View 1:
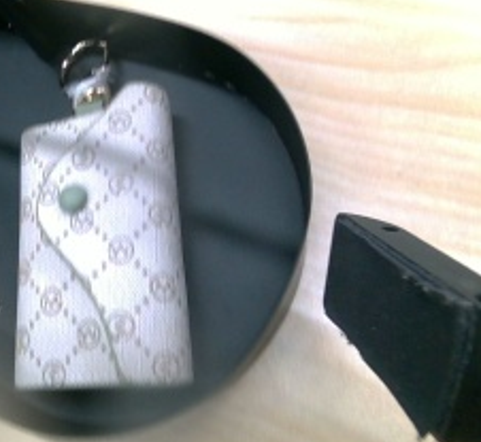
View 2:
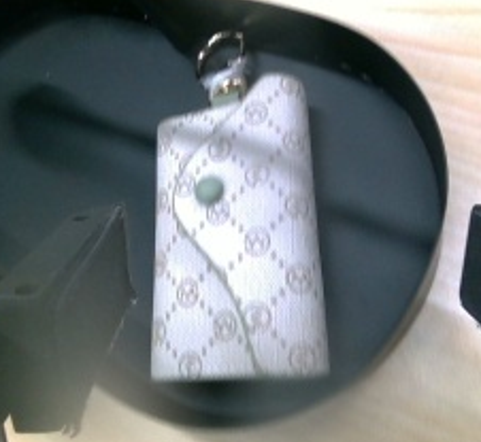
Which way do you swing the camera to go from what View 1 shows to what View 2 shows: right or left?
left

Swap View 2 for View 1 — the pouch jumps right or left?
left

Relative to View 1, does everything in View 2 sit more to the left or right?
right

